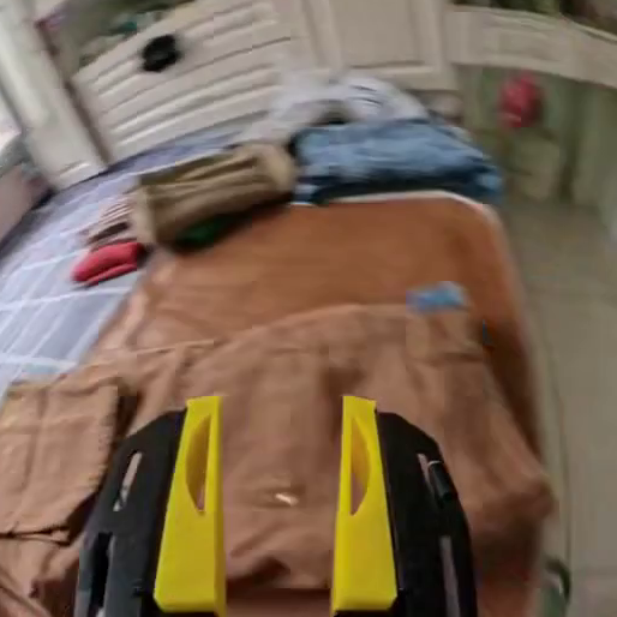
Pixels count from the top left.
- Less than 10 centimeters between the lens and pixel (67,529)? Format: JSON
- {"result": false}
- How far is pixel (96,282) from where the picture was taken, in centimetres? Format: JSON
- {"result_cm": 85.5}
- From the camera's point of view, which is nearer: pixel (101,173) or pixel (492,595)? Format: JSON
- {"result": "pixel (492,595)"}
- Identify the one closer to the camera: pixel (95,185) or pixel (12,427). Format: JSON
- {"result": "pixel (12,427)"}
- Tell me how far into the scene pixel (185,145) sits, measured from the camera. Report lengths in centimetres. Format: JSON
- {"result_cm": 170.2}
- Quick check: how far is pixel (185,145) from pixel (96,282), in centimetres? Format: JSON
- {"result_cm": 116.7}
